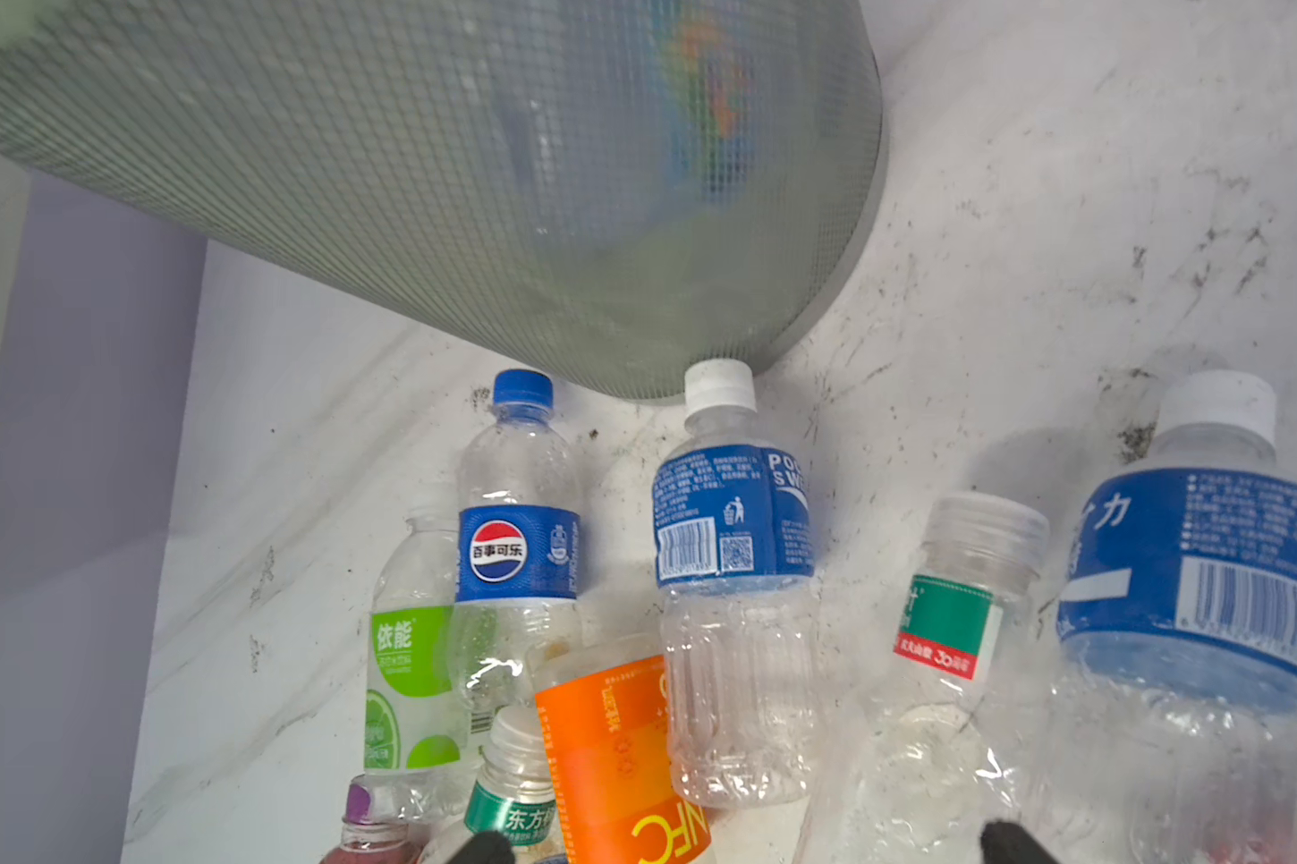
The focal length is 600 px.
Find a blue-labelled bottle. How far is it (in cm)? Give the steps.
Location: (520, 494)
Opposite edges: (459, 566), (578, 568)
Span in the image = √((578 − 459)² + (568 − 566)²) = 119 px
Physical span ≈ 5.4 cm
Distance = focal length × physical span ÷ span in the image = 600 × 5.4 ÷ 119 = 27.2 cm
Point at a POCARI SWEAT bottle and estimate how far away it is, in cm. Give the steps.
Location: (734, 568)
Opposite edges: (719, 360), (752, 805)
Span in the image = √((752 − 719)² + (805 − 360)²) = 446 px
Physical span ≈ 16.3 cm
Distance = focal length × physical span ÷ span in the image = 600 × 16.3 ÷ 446 = 21.9 cm
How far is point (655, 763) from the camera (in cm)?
23.9
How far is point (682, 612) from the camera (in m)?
0.226
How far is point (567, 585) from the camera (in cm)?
29.7
